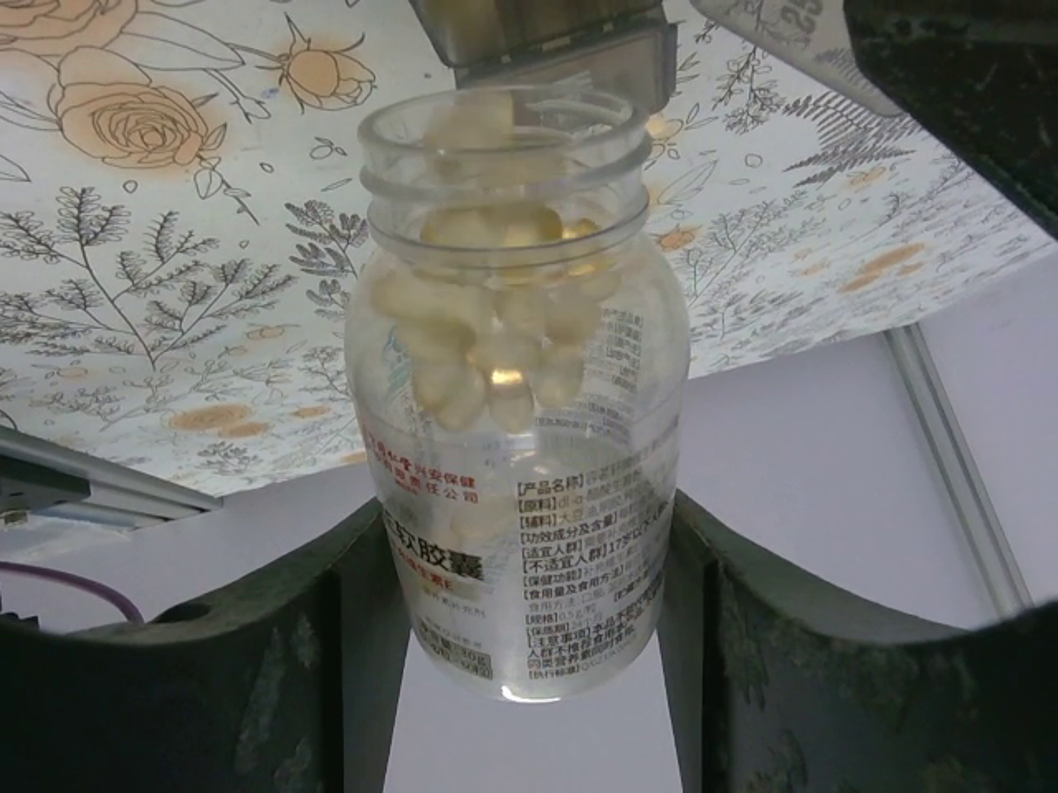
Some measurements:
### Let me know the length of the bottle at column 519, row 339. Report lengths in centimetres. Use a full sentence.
In real life, the bottle at column 519, row 339 is about 9.3 centimetres long.

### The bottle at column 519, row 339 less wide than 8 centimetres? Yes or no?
yes

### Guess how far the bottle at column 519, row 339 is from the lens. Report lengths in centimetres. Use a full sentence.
The depth of the bottle at column 519, row 339 is 7.3 centimetres.

